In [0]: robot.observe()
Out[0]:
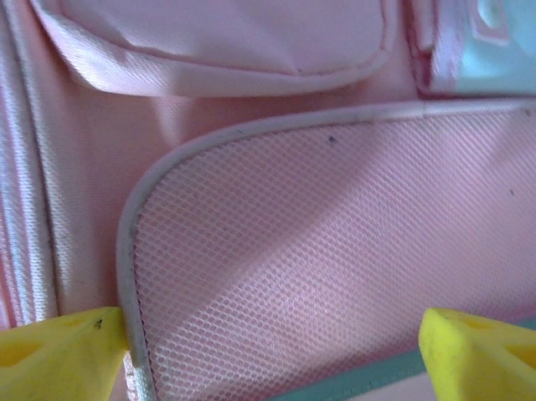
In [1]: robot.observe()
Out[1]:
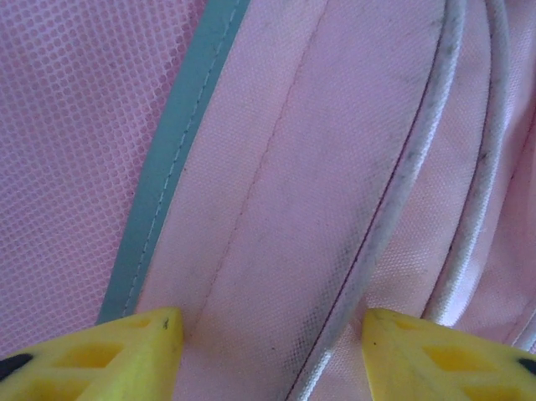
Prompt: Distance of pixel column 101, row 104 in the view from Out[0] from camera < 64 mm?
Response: No

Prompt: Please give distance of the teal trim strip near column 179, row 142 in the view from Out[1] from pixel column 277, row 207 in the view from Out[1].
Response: roughly 31 mm

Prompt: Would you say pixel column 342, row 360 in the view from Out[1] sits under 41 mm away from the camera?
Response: No

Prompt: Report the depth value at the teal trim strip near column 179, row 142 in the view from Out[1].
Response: Maybe 88 mm.

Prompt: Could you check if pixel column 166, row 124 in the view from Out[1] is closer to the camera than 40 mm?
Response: No

